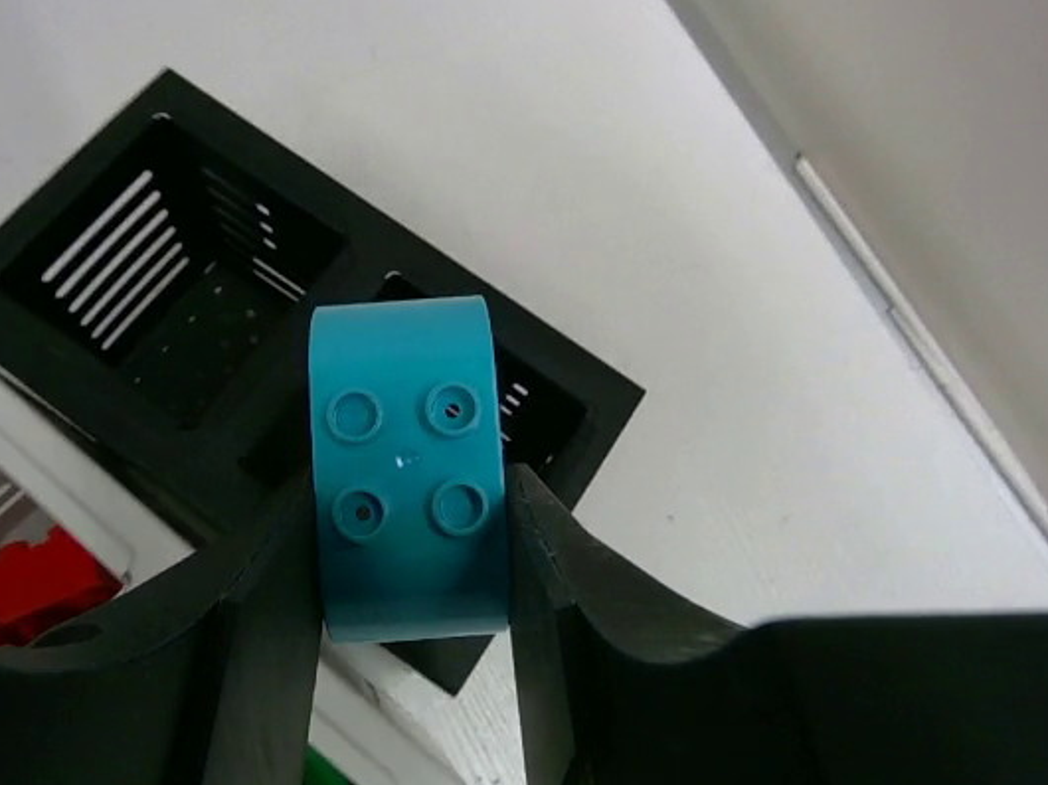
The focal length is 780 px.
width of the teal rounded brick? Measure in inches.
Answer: 1.3
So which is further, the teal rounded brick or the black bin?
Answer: black bin
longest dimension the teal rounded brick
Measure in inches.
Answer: 2.4
